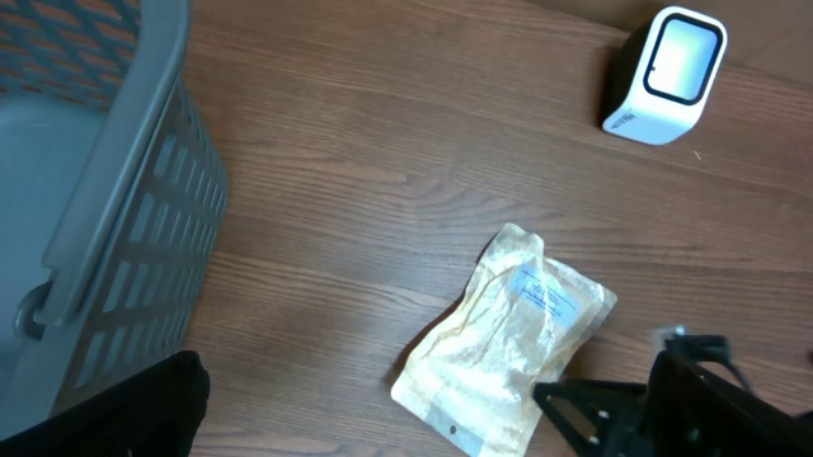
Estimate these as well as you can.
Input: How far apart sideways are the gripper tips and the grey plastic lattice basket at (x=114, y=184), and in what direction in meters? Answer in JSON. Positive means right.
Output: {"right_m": -0.114}
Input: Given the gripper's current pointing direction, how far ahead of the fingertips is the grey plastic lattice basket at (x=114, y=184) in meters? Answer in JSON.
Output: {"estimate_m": 0.080}
